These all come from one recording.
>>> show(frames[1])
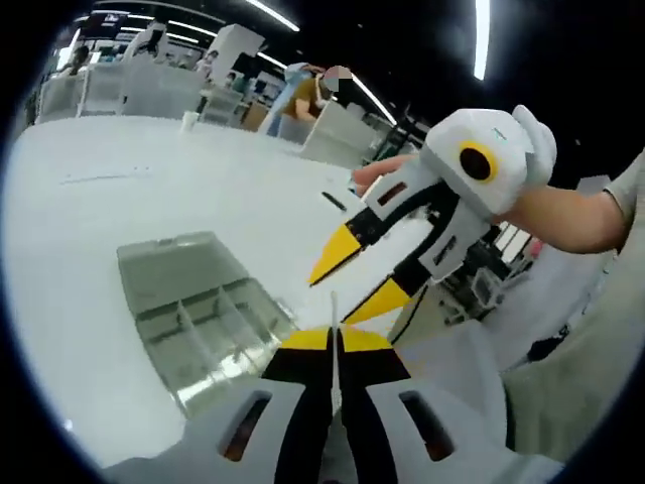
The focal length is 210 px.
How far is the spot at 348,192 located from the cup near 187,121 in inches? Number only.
31.6

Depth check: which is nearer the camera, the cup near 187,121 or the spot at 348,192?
cup near 187,121

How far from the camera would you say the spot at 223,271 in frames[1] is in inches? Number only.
10.4

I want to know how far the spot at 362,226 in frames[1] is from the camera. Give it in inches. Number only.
5.8

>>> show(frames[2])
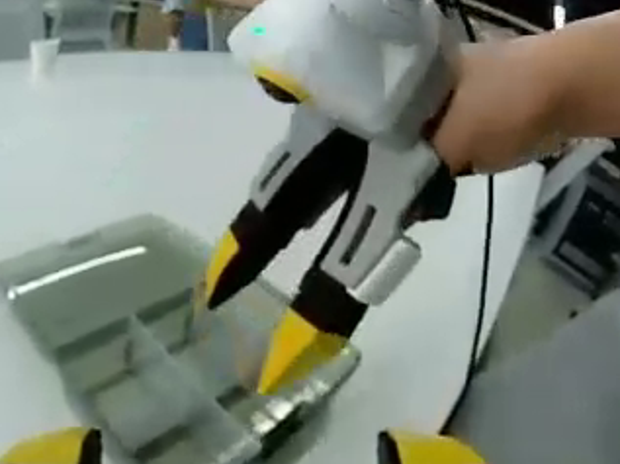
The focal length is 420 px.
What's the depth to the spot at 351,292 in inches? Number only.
6.7

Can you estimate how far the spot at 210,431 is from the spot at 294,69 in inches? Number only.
7.5

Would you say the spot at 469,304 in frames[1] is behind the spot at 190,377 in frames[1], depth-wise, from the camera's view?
yes

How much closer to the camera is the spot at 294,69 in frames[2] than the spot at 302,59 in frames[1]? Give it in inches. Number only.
143.3

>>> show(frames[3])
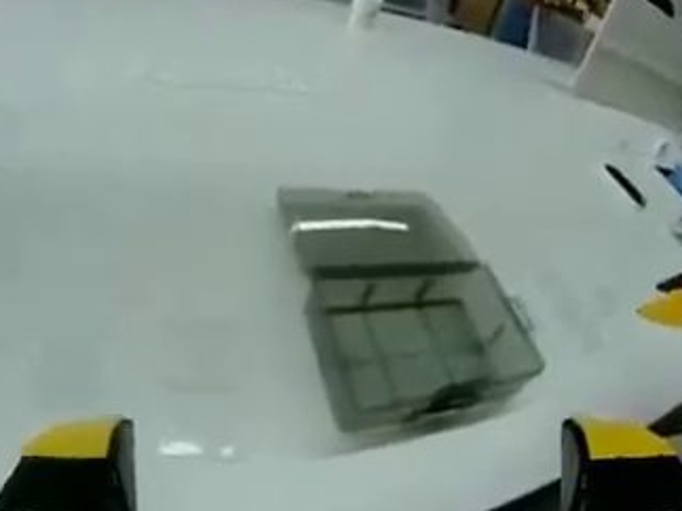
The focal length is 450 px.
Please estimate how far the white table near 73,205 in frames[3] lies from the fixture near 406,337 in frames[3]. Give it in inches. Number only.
12.8

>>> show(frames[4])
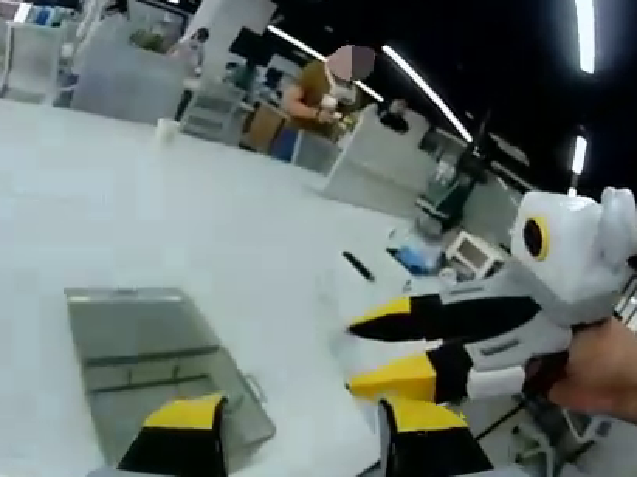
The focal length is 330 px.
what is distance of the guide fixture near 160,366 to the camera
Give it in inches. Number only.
11.4

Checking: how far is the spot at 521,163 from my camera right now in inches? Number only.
181.2

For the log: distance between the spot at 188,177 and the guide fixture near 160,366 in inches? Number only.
24.3

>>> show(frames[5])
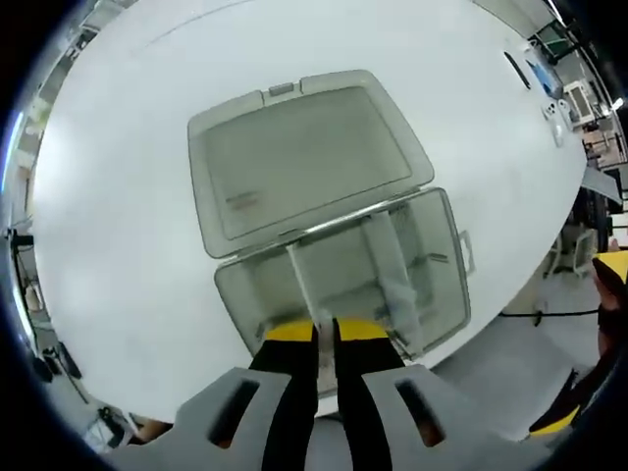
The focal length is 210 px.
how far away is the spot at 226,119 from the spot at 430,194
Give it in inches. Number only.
6.6

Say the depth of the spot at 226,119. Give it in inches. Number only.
5.4

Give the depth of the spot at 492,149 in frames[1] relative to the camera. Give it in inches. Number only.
3.4

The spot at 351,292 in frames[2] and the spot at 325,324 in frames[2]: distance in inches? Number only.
0.7

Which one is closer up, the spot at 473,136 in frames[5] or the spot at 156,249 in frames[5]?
spot at 156,249 in frames[5]

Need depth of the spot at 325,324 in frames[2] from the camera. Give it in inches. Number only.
6.8

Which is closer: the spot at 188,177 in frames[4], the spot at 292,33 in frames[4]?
spot at 188,177 in frames[4]

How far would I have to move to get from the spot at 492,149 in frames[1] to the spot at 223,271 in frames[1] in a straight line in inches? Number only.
12.3

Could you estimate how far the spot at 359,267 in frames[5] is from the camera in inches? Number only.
6.5

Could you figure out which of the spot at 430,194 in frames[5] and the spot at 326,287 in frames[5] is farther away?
spot at 326,287 in frames[5]

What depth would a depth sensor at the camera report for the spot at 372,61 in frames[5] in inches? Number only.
6.7

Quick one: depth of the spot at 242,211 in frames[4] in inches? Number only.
31.0

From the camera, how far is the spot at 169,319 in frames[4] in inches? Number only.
14.1

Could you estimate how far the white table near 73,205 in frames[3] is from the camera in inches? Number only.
14.3

